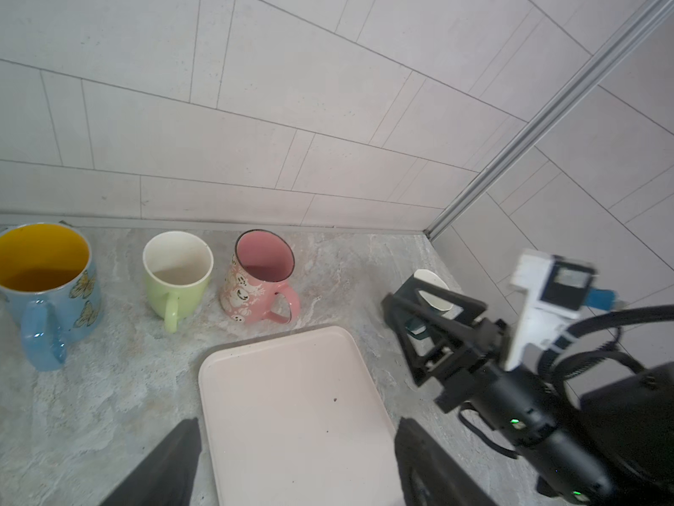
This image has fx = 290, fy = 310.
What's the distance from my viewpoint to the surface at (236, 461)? 32.2 centimetres.
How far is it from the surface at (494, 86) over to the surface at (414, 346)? 55.1 centimetres.
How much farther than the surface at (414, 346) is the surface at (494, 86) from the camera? 32.5 centimetres.
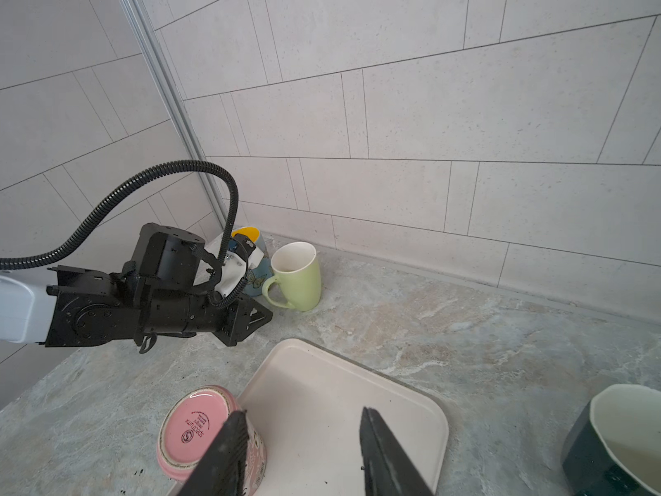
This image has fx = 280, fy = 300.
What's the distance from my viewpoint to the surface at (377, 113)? 47.8 centimetres.
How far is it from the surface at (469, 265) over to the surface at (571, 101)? 25.9 centimetres.
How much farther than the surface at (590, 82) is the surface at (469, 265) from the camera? 19.0 centimetres.
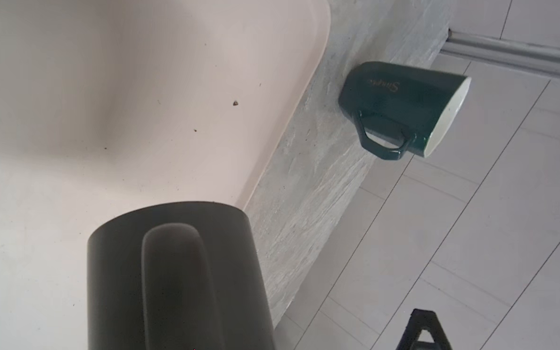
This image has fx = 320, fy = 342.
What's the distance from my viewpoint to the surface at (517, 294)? 67.4 centimetres.
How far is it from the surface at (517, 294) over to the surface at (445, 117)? 43.3 centimetres.
